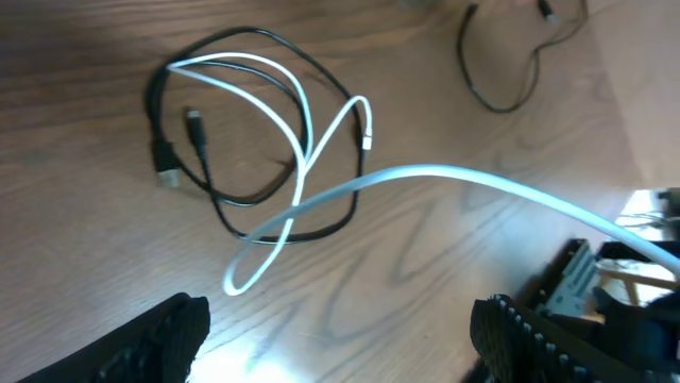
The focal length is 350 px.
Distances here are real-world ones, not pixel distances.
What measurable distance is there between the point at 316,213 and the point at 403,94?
18.0 centimetres

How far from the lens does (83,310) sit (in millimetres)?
222

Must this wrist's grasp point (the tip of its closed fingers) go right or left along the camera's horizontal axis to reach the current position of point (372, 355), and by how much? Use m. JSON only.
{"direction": "right", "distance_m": 0.030}

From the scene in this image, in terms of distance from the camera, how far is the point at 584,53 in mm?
674

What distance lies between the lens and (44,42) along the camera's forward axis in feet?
0.74

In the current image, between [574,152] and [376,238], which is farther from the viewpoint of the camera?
[574,152]

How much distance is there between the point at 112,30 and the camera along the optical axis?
0.25m

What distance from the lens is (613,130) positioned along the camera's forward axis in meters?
0.71

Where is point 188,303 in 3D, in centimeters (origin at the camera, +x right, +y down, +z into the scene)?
(-4.2, 3.1, 9.4)

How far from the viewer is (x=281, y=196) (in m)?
0.30

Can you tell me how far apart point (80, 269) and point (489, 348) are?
0.811ft

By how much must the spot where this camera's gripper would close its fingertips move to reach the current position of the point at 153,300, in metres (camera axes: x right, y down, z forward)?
(-0.133, 0.043, 0.148)

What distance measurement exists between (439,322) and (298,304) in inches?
7.03

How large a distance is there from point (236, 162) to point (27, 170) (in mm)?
132

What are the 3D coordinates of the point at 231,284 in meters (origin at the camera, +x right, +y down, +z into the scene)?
(-0.088, 0.073, 0.273)

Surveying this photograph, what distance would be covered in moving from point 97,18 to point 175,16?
0.05m

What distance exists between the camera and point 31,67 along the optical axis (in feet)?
0.72

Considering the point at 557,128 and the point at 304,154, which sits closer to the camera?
the point at 304,154

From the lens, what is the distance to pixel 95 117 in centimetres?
23.6

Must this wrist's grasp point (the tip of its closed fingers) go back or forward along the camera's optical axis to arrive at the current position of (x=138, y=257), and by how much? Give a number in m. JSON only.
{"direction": "forward", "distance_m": 0.146}

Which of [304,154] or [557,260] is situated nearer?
[304,154]

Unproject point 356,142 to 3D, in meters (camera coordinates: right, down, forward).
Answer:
(0.014, -0.051, 0.355)

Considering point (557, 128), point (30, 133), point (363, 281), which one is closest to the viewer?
point (30, 133)

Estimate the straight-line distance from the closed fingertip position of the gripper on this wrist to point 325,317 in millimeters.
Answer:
234

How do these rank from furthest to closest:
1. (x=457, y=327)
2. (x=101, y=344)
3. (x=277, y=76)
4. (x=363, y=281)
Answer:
1. (x=457, y=327)
2. (x=363, y=281)
3. (x=277, y=76)
4. (x=101, y=344)

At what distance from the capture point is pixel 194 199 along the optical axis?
265 mm

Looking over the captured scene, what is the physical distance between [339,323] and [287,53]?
257 millimetres
